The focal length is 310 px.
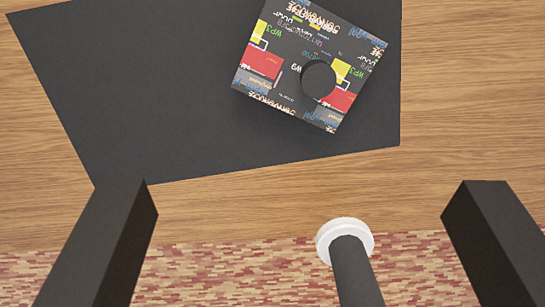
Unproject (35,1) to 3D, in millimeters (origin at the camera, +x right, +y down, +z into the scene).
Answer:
(-261, -167, 344)

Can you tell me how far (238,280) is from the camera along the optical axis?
1.691m

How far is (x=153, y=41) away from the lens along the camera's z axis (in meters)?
0.364

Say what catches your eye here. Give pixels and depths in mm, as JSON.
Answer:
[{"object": "box", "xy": [298, 44], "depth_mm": 327}, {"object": "cap", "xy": [318, 78], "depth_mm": 321}]

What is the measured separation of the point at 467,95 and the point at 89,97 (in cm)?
47.8

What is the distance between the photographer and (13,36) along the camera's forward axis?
36.0 cm

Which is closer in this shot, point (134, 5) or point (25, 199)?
point (134, 5)

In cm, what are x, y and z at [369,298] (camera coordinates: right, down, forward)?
(11.4, 17.0, 36.9)

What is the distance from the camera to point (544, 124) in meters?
0.419

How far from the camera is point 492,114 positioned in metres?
0.411

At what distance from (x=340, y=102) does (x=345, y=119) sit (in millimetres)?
60

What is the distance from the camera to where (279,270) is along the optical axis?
5.455 feet

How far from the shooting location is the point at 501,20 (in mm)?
359

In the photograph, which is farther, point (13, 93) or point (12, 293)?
point (12, 293)

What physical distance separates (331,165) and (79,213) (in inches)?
15.21

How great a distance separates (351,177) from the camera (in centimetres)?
45.3

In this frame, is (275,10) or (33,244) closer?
(275,10)

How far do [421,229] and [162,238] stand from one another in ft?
1.358
